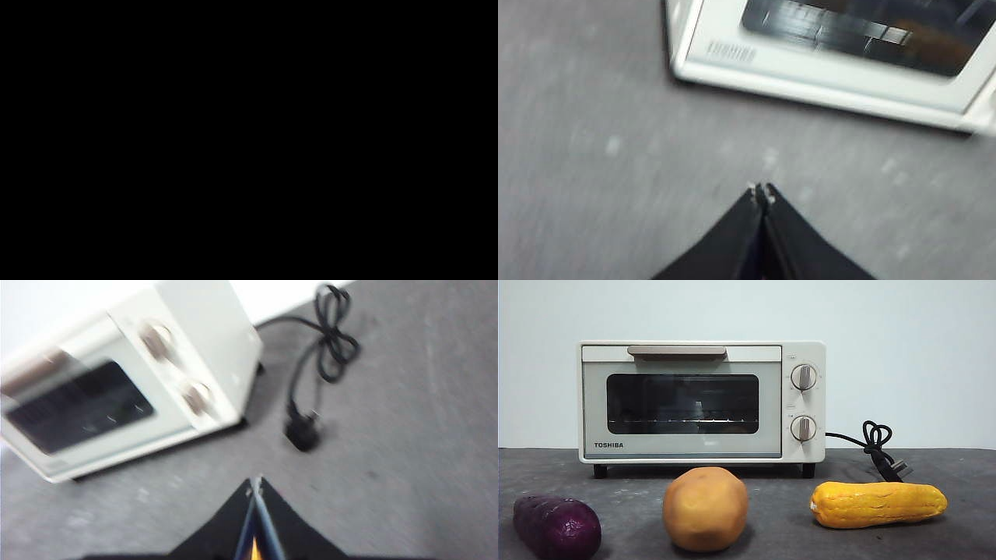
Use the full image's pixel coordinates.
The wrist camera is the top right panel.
| end effector lateral offset to the oven near 869,9 | right: 0.087 meters |
| fingertips to the oven near 869,9 along approach axis | 0.286 meters |
